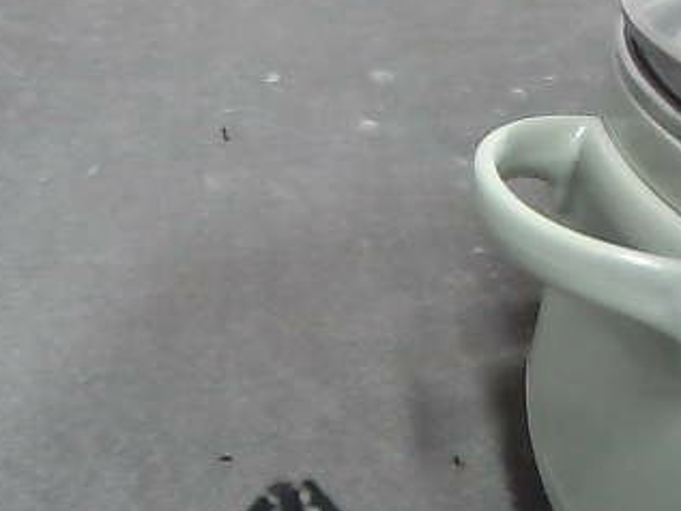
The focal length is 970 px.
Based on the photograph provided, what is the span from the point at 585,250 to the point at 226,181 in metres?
0.30

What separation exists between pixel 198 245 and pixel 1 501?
0.508 ft

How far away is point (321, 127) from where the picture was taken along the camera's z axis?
51.5 centimetres

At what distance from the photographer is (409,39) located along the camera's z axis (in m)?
0.63

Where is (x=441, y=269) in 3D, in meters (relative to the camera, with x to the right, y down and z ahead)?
(0.041, 0.006, 0.402)

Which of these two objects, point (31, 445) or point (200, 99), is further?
point (200, 99)

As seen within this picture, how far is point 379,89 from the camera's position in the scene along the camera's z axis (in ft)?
1.85

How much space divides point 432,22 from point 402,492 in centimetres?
43.5

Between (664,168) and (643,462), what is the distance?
2.53 inches

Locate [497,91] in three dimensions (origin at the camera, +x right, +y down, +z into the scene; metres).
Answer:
(0.088, -0.093, 0.565)

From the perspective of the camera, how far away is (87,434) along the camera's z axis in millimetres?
308

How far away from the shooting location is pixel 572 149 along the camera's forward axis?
0.23 m

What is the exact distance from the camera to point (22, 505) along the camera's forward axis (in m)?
0.28

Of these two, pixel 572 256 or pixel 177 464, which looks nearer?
pixel 572 256

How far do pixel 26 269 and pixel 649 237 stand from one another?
0.888 ft

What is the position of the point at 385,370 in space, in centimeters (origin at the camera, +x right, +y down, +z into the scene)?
(1.6, 4.1, 34.3)

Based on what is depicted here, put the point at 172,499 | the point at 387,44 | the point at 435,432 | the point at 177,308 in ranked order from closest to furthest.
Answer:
1. the point at 172,499
2. the point at 435,432
3. the point at 177,308
4. the point at 387,44

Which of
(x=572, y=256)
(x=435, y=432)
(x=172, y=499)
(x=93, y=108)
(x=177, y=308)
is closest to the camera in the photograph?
(x=572, y=256)

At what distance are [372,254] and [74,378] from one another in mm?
138

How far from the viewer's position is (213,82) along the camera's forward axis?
22.16 inches

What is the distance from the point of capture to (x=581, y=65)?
0.60 meters

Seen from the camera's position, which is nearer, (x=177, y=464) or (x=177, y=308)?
(x=177, y=464)

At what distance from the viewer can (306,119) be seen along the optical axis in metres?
0.53
